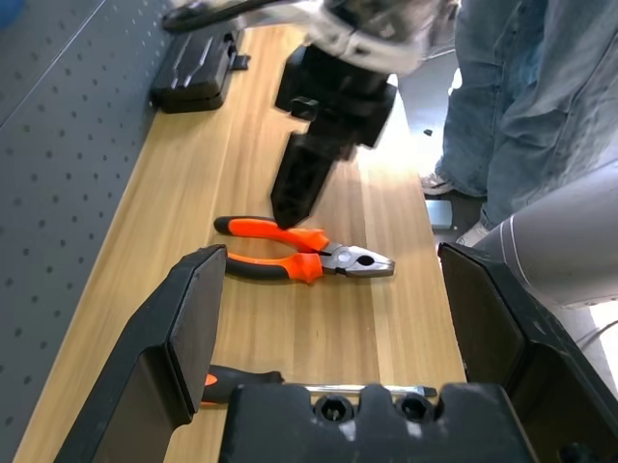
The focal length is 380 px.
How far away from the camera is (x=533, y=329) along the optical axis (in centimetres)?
7.9

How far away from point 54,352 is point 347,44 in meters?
0.287

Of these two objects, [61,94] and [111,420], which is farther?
[61,94]

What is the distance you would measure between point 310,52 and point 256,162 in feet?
0.641

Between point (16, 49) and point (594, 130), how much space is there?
0.823 m

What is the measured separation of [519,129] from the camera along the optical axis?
0.732 meters

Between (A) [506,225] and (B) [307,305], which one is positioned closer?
(B) [307,305]

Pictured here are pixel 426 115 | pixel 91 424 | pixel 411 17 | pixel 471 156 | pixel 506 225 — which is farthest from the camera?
pixel 426 115

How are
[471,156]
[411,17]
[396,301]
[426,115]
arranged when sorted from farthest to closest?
[426,115] → [471,156] → [396,301] → [411,17]

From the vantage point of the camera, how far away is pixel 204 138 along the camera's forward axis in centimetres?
41.3

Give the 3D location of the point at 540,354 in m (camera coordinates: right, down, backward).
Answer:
(0.047, 0.025, -0.076)

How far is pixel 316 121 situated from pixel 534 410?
0.165 m

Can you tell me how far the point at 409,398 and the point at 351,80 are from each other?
16.3cm

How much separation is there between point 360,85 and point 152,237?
23.3cm

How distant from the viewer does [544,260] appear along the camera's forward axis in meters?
0.315

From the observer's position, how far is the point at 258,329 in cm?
27.2

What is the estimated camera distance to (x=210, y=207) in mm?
349

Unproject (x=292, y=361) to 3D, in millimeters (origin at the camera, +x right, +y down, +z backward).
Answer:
(-10, 87, -255)

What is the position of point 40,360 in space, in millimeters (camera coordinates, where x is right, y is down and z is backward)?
(-187, 90, -263)

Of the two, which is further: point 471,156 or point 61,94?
point 471,156

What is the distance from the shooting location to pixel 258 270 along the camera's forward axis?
11.16 inches

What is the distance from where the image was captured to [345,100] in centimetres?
19.6

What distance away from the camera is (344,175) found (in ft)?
1.156
